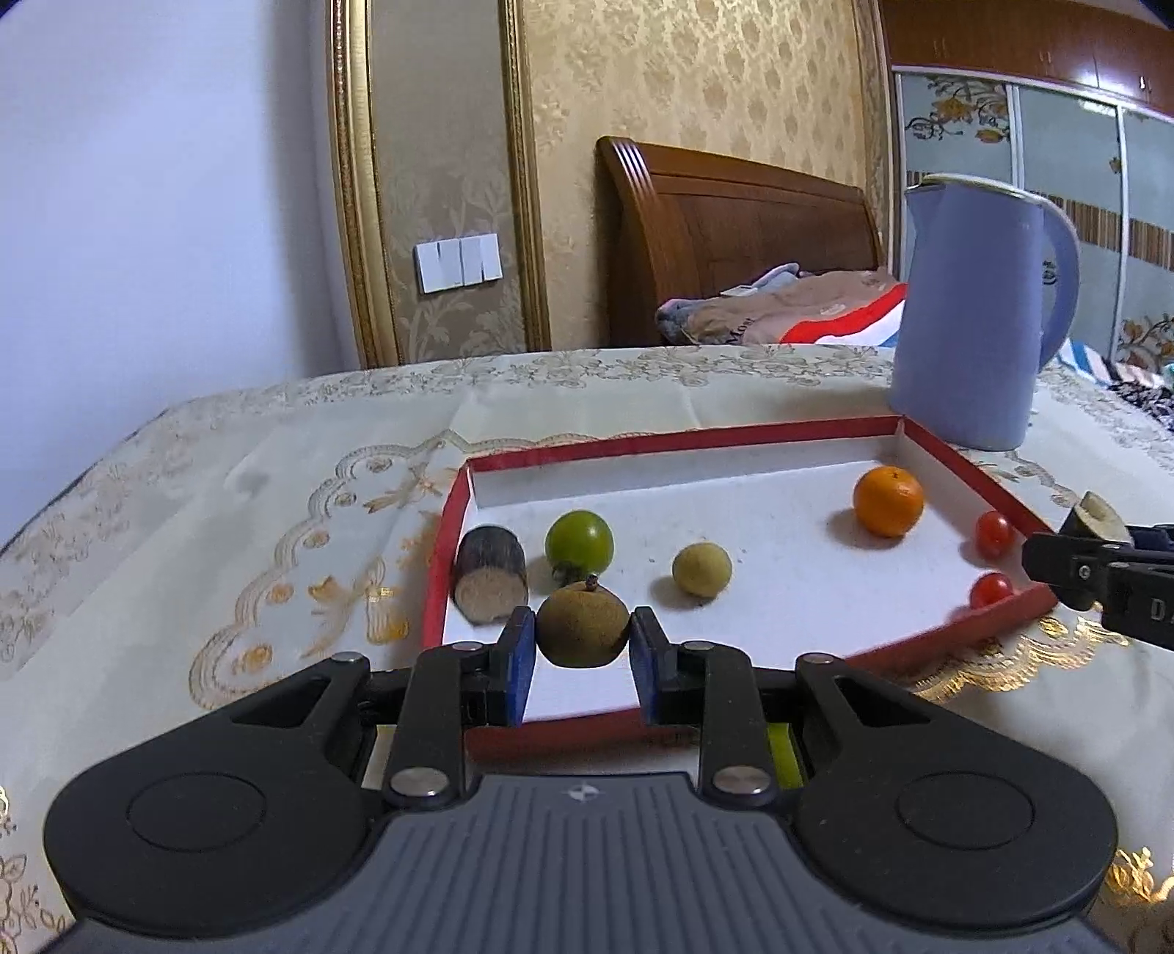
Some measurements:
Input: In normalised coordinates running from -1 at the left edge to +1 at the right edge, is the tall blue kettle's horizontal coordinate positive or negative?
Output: positive
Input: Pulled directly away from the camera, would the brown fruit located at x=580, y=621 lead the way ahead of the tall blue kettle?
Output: no
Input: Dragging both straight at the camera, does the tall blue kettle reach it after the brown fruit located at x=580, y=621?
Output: yes
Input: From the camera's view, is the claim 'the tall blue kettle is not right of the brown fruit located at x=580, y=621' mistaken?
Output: yes
